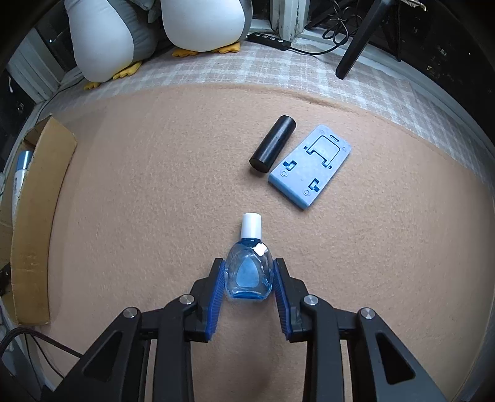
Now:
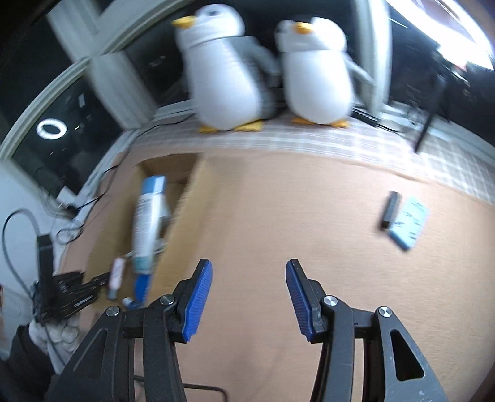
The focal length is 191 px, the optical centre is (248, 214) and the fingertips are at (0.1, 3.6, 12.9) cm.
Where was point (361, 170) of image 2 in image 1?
[240, 94]
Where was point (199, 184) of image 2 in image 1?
[46, 151]
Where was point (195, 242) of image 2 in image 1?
[50, 217]
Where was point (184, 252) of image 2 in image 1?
[38, 230]
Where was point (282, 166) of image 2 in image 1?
[138, 108]
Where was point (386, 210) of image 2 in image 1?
[264, 142]
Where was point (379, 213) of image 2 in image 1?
[254, 149]
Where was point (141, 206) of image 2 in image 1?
[14, 186]
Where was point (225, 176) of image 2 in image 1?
[84, 134]
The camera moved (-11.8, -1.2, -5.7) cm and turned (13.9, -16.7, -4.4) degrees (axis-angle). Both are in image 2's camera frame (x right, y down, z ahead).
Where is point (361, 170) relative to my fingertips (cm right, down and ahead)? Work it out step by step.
Same point in image 1: (240, 94)
Lens distortion: too large to triangulate
Depth by eye: about 24.6 cm
Right of the camera: about 16.9 cm
Down from the camera: about -6.7 cm
Offset = (right, down, depth) - fingertips = (16.9, -6.7, 24.6) - (0.1, 3.6, 12.9) = (16.8, -10.3, 11.7) cm
Is that point where the fingertips would close? no
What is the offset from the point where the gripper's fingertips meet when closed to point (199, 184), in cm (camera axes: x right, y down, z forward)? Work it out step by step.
Same point in image 1: (46, 151)
Lens distortion: too large to triangulate
Depth by eye: about 24.9 cm
Right of the camera: about -6.6 cm
Down from the camera: about -4.1 cm
Offset = (right, down, depth) - fingertips = (-6.6, -4.1, 24.9) - (0.1, 3.6, 12.9) = (-6.7, -7.7, 12.0) cm
Is that point where the fingertips would close? no
